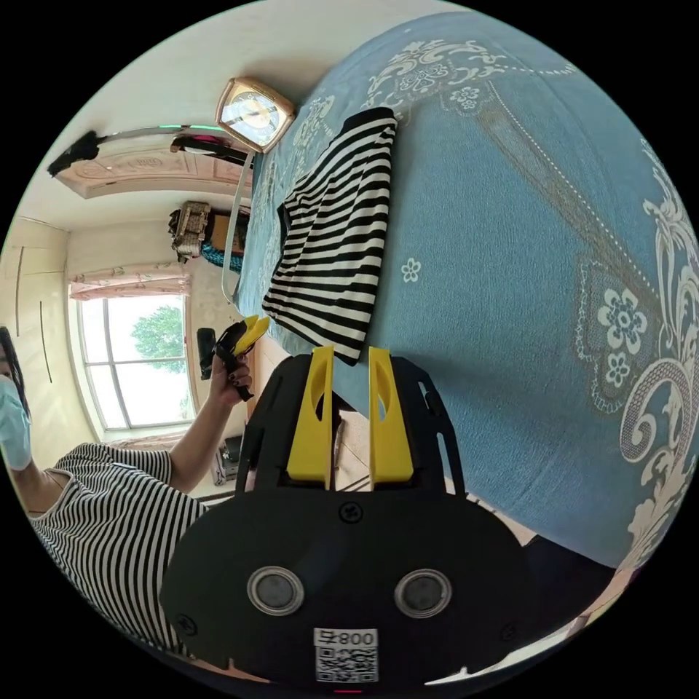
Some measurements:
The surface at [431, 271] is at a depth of 6.6 in.
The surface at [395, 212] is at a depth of 7.6 in.
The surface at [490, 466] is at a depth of 4.8 in.
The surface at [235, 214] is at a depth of 31.9 in.
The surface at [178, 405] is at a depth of 109.9 in.
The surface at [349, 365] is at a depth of 10.1 in.
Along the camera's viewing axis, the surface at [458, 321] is 5.9 in out.
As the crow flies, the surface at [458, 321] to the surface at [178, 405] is 167.6 in.
